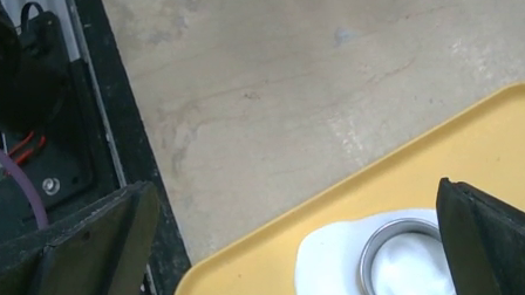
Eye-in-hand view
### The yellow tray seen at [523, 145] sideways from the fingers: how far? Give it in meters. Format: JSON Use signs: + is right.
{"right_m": 0.150}

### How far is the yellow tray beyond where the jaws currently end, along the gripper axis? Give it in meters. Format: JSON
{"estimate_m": 0.122}

